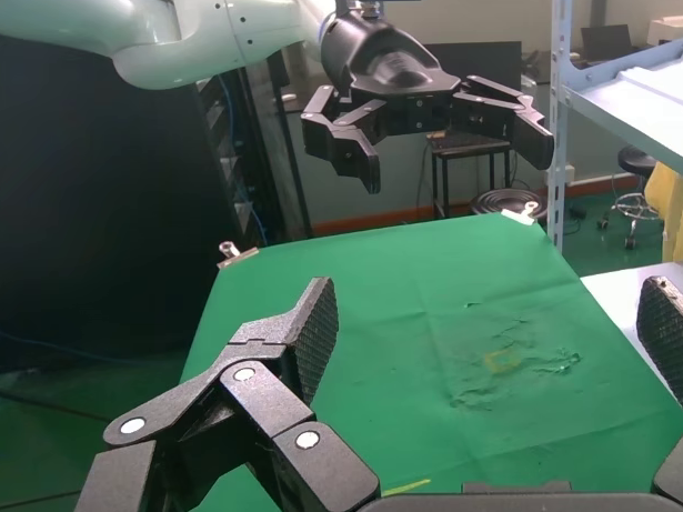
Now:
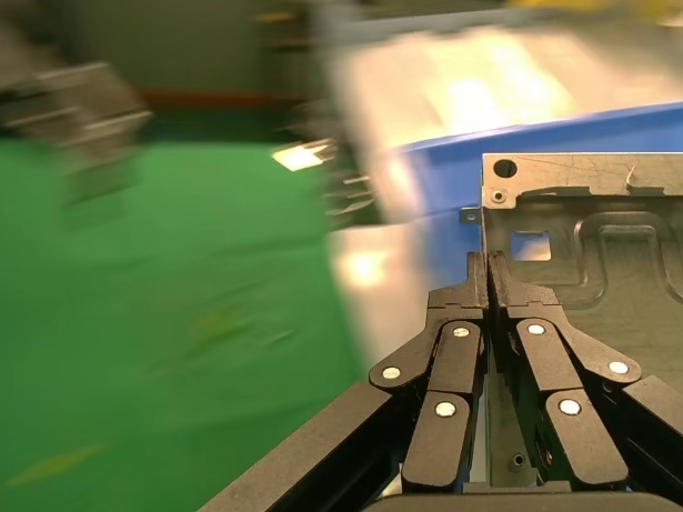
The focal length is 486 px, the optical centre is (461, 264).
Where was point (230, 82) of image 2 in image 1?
[400, 203]
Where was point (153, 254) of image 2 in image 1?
[426, 308]
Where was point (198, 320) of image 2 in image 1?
[483, 358]
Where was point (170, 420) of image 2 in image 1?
[488, 447]
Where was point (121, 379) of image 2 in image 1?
[433, 412]
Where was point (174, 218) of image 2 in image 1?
[434, 278]
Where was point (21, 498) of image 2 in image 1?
out of view
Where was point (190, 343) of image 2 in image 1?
[483, 378]
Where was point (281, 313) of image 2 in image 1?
[556, 346]
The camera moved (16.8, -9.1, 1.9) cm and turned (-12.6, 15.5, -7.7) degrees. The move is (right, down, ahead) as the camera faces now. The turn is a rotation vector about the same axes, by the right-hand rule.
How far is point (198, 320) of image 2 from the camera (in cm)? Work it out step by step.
Match in image 1: (483, 358)
Lens distortion: small
Without the rotation = (483, 358) rotated by (12.6, -15.5, 7.7) degrees = (344, 244)
Shift in x = 344 - 198 = 146 px
Pixels from centre = 344 - 461 = -117 px
Depth = (focal length · move right - pixels from centre · move ahead) / shift = (486 · 16.8 - (-117) · 1.9) / 146 = (8164.8 - (-222.3)) / 146 = 8387.1 / 146 = 57.4 cm
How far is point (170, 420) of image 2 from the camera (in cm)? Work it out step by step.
Match in image 1: (488, 447)
Lens distortion: small
Without the rotation = (488, 447) rotated by (12.6, -15.5, 7.7) degrees = (340, 329)
Shift in x = 340 - 170 = 170 px
Pixels from centre = 340 - 461 = -121 px
Depth = (focal length · move right - pixels from centre · move ahead) / shift = (486 · 16.8 - (-121) · 1.9) / 170 = (8164.8 - (-229.9)) / 170 = 8394.7 / 170 = 49.4 cm
